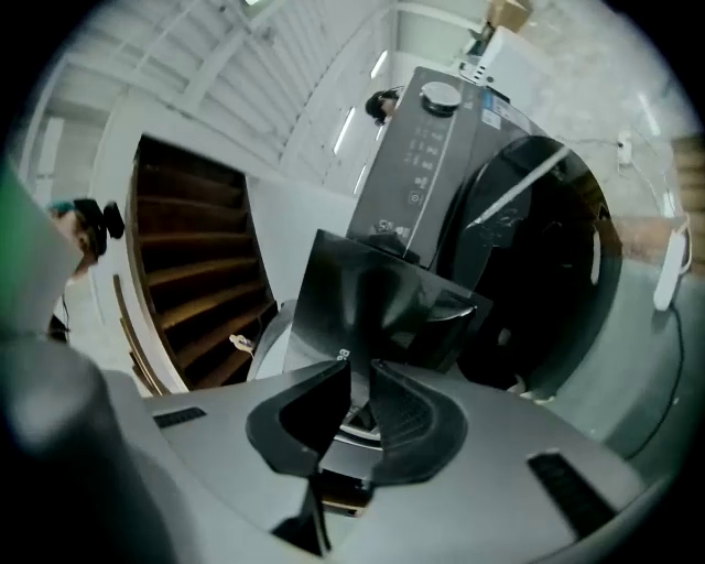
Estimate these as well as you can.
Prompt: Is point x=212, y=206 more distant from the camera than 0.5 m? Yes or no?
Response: Yes

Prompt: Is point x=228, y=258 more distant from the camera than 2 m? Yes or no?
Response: No

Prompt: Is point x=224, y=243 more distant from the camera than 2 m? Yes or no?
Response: No

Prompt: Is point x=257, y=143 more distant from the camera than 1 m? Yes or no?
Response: Yes

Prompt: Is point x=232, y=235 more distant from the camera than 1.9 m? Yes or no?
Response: No

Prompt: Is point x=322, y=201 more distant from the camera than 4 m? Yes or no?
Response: No

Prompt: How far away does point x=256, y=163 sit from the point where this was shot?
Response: 1.48 m

